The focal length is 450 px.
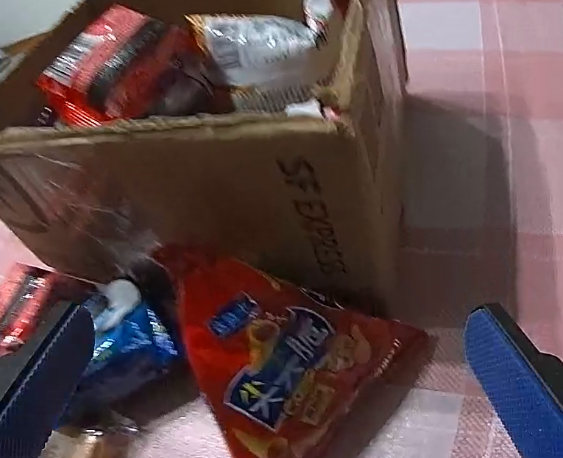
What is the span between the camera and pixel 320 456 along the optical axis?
0.17 metres

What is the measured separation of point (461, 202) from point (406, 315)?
0.227 feet

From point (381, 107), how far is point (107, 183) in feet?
0.35

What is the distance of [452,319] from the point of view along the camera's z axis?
7.29 inches

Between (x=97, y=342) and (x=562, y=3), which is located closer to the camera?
(x=97, y=342)

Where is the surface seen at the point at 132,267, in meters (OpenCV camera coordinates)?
(-0.072, 0.020, 0.212)

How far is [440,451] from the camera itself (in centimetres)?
15.3

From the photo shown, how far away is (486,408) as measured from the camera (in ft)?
0.52

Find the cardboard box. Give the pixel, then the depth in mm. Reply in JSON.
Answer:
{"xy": [229, 181], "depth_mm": 137}

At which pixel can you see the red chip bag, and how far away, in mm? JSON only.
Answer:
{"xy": [296, 372], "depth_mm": 145}

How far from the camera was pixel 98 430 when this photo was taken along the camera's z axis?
18.6 cm

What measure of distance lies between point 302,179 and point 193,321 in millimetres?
58

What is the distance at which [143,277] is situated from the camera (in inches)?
8.46

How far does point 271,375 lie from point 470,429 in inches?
3.31

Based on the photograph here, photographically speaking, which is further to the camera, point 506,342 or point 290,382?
point 290,382

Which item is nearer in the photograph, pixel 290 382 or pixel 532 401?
pixel 532 401

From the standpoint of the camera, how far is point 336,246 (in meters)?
0.15

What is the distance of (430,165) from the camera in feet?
0.79

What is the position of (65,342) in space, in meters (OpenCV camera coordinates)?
(-0.050, 0.028, 0.094)
